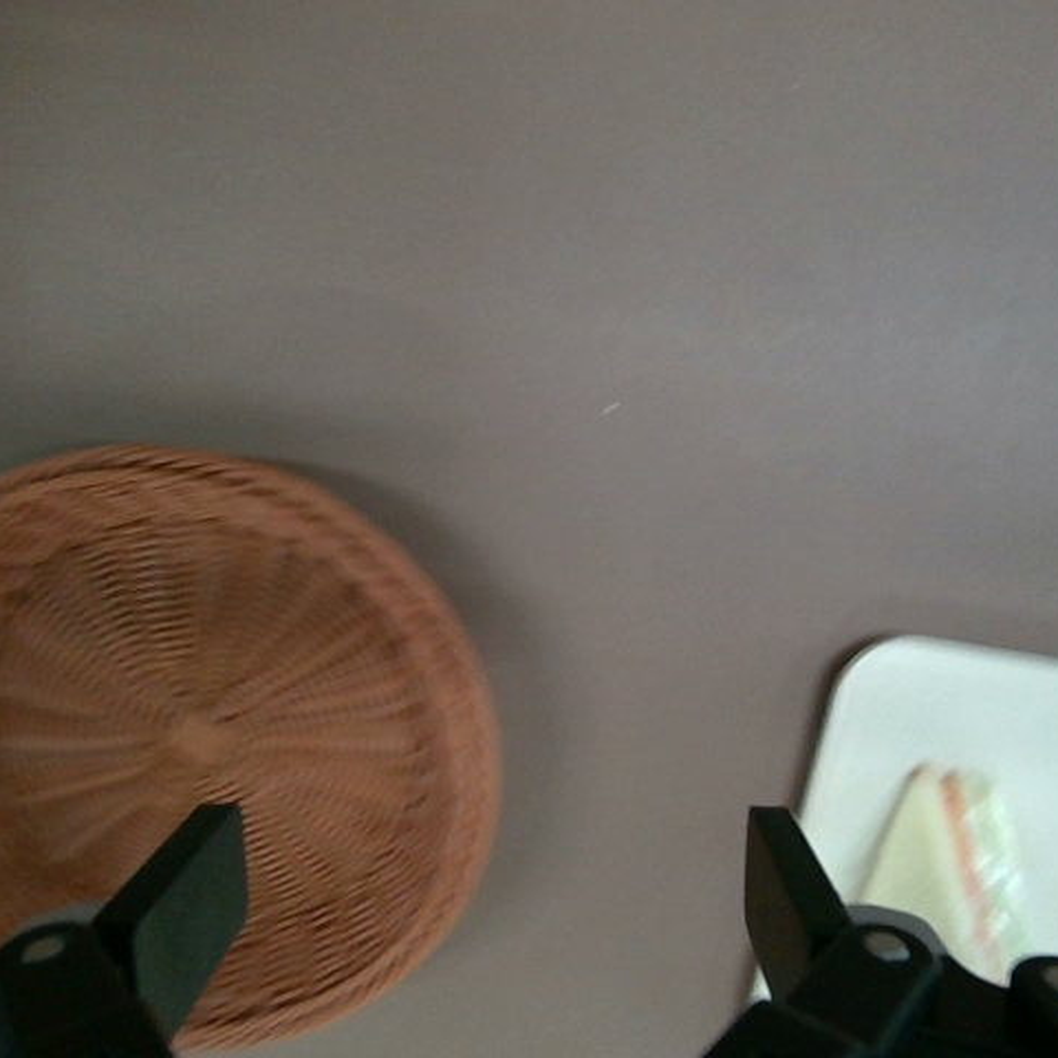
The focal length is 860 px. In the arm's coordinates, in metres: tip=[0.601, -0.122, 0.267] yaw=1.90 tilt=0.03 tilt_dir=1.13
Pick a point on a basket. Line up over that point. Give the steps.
Basket: pixel (126, 638)
Spot straight below the gripper: (527, 549)
Error right in the image ≈ -0.195 m
Error up in the image ≈ -0.038 m
Image right, in the arm's axes = (cos(yaw), sin(yaw)) = (cos(1.90), sin(1.90)) = (-0.323, 0.946)
Image up, in the arm's axes = (-sin(yaw), cos(yaw)) = (-0.946, -0.323)
Move = error right × image right + error up × image up = -0.195 × (-0.323, 0.946) + (-0.038) × (-0.946, -0.323) = (0.099, -0.172) m
Goal = tip + move = (0.601, -0.122) + (0.099, -0.172) = (0.700, -0.294) m
Distance to move = √(0.099² + (-0.172)²) = 0.198 m
Lined up already (within 0.02 m)? 0.198 ≥ 0.02, so no
